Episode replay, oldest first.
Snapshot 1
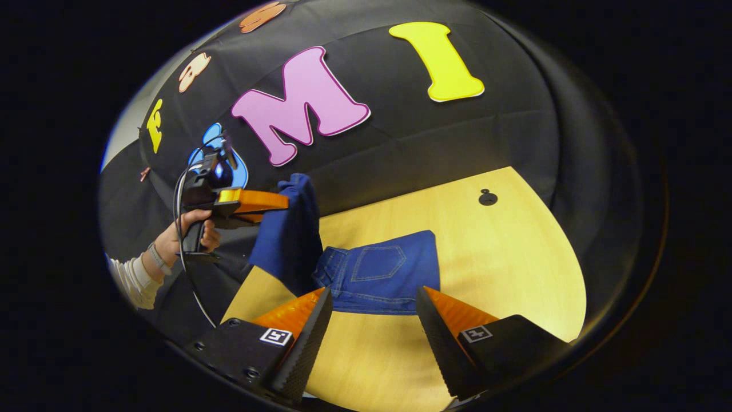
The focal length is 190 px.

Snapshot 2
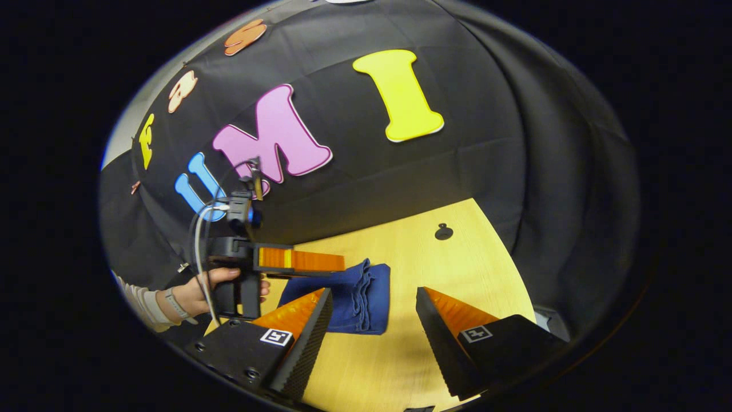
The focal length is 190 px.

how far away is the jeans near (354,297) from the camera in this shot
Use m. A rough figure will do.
0.40

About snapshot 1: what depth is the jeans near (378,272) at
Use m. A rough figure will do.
0.39

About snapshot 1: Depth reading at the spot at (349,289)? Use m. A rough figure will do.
0.38

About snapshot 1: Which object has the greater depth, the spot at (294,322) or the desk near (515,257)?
desk near (515,257)

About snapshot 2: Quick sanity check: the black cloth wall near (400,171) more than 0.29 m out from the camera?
Yes.

